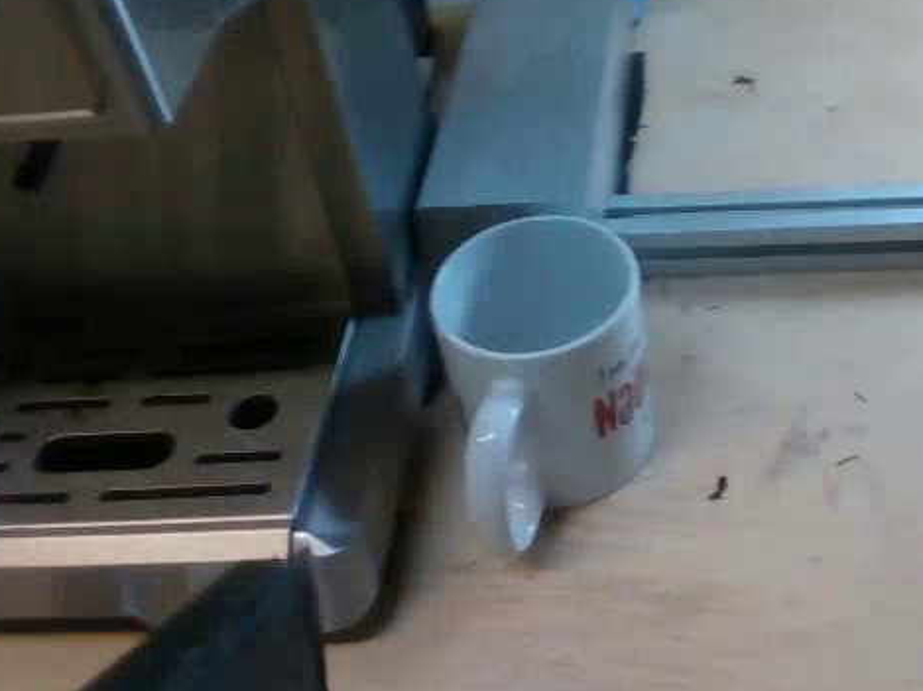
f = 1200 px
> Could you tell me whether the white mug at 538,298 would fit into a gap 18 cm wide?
Yes.
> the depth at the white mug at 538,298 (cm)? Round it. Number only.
51
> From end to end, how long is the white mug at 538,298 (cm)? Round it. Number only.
12
